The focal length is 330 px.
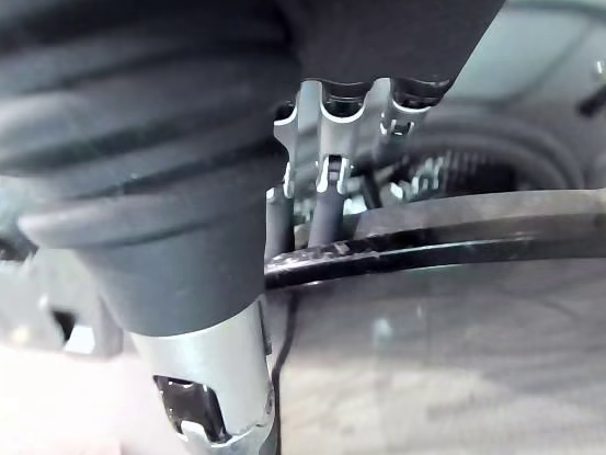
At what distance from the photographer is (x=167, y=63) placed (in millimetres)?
49

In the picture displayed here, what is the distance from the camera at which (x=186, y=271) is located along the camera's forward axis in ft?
0.199

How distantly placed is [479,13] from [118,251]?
85mm

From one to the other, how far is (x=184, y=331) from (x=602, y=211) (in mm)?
167

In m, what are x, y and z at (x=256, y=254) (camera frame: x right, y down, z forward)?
(-0.010, 0.006, 0.071)

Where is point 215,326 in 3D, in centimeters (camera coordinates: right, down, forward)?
(-1.8, 2.0, 6.4)

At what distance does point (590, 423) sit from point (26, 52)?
0.198 metres

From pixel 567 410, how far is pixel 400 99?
0.139 metres

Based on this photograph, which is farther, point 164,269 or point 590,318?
point 590,318

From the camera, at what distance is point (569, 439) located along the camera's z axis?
127 millimetres

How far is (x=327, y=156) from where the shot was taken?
14.1 cm

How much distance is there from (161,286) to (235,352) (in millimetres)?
21

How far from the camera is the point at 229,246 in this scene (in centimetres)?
6.4

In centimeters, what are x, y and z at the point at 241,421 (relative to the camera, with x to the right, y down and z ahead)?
(-1.4, 4.5, 7.4)

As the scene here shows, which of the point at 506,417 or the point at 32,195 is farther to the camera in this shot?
the point at 506,417

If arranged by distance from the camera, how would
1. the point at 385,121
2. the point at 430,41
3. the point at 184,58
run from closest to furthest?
1. the point at 184,58
2. the point at 430,41
3. the point at 385,121

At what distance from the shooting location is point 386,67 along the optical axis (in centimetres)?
8.2

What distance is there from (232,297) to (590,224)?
153mm

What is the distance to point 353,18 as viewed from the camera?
6.4 centimetres

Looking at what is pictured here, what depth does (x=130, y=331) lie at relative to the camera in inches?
2.55

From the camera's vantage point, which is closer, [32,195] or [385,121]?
[32,195]

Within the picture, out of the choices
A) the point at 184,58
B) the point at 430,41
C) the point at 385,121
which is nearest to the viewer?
the point at 184,58

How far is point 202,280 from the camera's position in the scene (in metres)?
0.062
